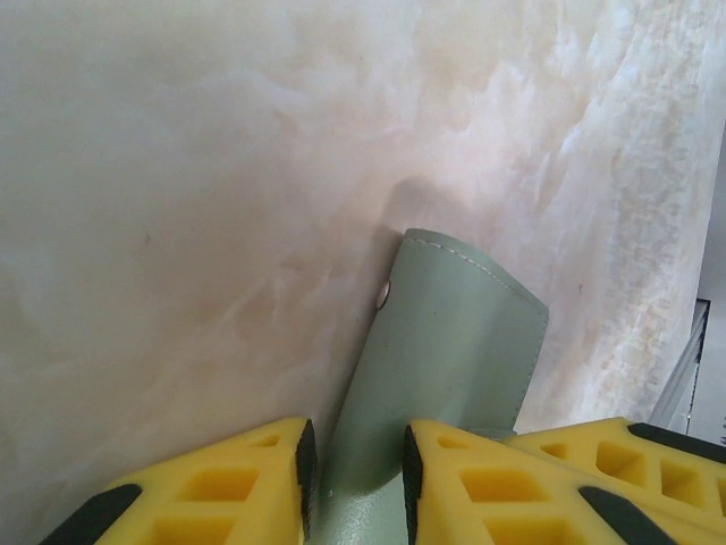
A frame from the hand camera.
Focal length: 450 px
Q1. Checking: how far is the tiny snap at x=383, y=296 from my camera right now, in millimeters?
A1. 99

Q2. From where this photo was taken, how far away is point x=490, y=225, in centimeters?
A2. 13.3

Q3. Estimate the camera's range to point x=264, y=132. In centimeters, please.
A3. 7.6

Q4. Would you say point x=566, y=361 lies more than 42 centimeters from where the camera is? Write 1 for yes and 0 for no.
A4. 0

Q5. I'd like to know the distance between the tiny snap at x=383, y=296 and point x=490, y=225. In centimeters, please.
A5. 5.2

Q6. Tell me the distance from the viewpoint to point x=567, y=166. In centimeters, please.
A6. 16.3

